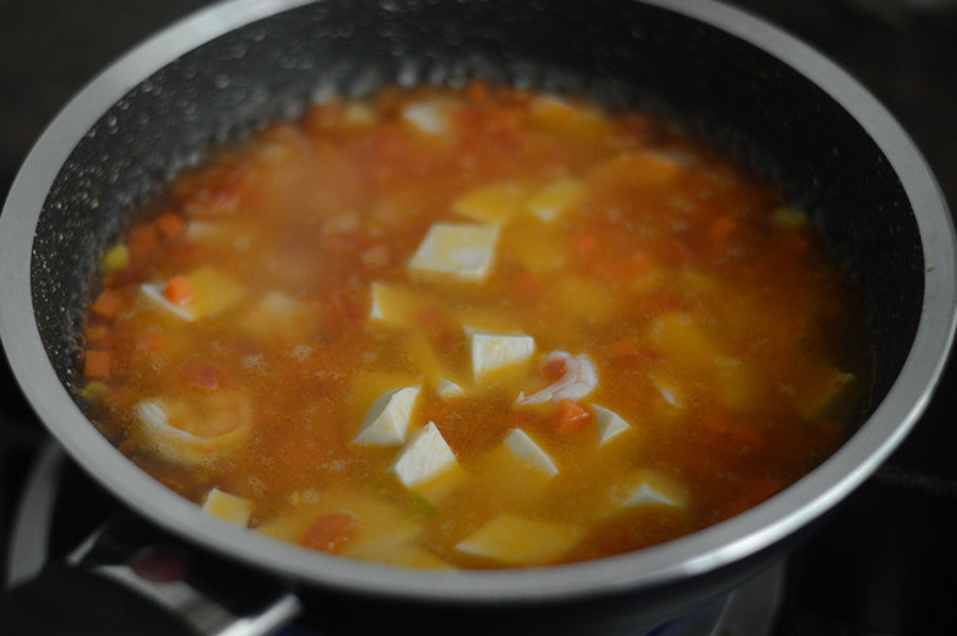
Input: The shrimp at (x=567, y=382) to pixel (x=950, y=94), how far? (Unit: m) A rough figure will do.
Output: 0.24m
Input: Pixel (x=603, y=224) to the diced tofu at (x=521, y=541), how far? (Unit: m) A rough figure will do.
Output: 0.13m
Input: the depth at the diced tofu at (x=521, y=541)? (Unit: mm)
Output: 381mm
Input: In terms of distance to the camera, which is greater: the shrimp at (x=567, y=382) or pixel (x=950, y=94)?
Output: pixel (x=950, y=94)
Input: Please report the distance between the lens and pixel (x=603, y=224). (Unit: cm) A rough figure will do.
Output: 47cm
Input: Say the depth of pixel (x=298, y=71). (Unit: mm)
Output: 518mm
